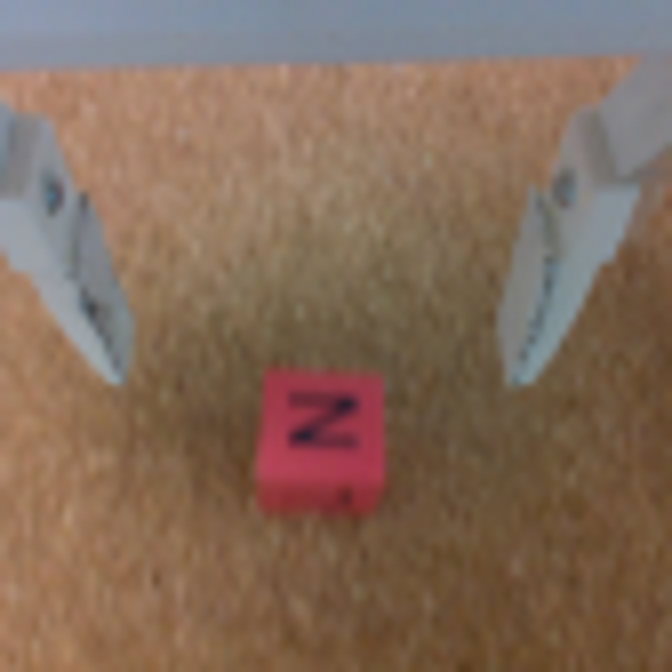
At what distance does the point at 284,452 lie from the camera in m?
0.23

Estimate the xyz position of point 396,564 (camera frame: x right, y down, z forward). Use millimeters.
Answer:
(15, 68, 252)

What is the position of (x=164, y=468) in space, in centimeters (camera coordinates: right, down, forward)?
(-5.5, 4.0, 25.8)

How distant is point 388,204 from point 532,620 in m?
0.15

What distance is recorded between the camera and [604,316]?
30.0 centimetres

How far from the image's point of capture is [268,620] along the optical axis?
24.0 centimetres

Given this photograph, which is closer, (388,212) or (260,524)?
(260,524)

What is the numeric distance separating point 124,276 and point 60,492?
77 mm

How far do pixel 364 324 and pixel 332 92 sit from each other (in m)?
0.10

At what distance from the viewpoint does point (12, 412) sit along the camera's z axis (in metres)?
0.26

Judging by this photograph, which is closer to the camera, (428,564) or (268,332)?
(428,564)

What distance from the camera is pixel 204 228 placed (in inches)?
11.81

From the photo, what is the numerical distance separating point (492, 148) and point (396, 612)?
0.18 meters

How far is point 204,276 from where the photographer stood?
291 mm

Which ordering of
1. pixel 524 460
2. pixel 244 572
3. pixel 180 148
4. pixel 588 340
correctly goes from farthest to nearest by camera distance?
pixel 180 148 > pixel 588 340 > pixel 524 460 > pixel 244 572

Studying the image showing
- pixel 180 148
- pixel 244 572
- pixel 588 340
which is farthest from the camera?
pixel 180 148

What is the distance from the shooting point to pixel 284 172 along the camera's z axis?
0.32 metres

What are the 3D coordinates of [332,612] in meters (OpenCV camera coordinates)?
(-0.003, 0.079, 0.243)

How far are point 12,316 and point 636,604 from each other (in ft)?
0.70

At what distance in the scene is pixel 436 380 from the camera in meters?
0.28

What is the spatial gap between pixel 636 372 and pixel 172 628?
0.17 meters

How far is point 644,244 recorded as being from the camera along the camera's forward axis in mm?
317

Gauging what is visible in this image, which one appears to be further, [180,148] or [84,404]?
[180,148]
